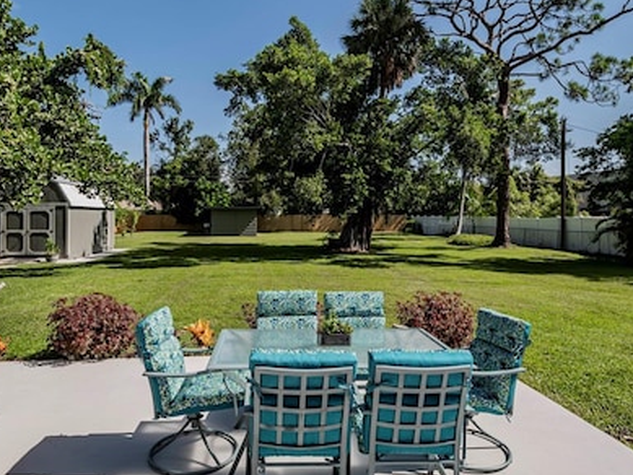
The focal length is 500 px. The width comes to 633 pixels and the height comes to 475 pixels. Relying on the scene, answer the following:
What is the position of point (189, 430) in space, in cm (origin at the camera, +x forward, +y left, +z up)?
(402, 101, -153)

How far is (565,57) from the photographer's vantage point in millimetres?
23220

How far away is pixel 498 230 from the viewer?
2514 centimetres

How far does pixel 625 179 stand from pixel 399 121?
863 centimetres

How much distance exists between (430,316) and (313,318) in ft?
5.46

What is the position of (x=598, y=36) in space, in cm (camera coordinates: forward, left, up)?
(2207, -1252, 895)

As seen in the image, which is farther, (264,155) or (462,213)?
(462,213)

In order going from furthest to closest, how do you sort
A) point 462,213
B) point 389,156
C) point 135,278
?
point 462,213 → point 389,156 → point 135,278

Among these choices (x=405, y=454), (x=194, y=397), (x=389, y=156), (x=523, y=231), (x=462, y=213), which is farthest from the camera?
(x=462, y=213)

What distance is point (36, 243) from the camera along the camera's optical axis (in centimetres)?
1809

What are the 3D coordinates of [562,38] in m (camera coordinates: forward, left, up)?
(22.54, -11.17, 9.07)

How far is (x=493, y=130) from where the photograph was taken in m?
19.7

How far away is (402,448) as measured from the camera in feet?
9.20

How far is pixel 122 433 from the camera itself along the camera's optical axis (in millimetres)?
4065

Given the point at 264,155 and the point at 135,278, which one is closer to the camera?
the point at 135,278

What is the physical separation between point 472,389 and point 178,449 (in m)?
2.27

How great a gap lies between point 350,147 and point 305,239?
12637 millimetres

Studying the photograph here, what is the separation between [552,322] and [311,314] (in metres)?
5.43

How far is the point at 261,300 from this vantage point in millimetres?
5179

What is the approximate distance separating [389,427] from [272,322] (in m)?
2.44

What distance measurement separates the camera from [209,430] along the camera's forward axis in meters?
4.07

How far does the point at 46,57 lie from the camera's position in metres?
13.1

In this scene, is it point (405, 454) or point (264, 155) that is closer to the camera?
point (405, 454)
